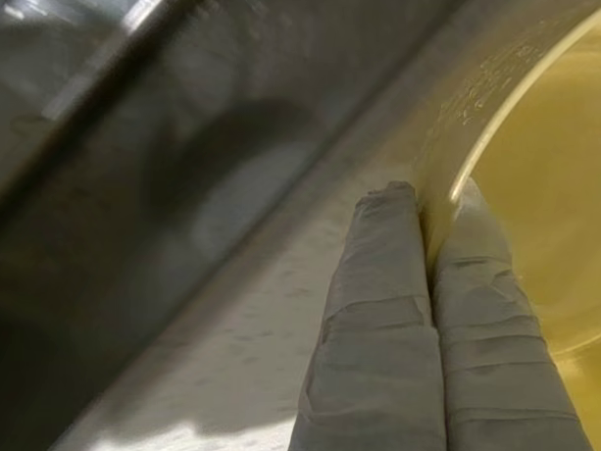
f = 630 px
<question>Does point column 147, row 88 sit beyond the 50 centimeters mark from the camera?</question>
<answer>No</answer>
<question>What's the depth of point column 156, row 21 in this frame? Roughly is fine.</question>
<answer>36 centimeters</answer>
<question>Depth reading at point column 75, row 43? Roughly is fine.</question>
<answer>35 centimeters</answer>
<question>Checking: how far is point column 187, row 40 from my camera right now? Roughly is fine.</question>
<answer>35 centimeters</answer>
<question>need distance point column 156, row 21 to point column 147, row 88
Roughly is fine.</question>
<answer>4 centimeters</answer>
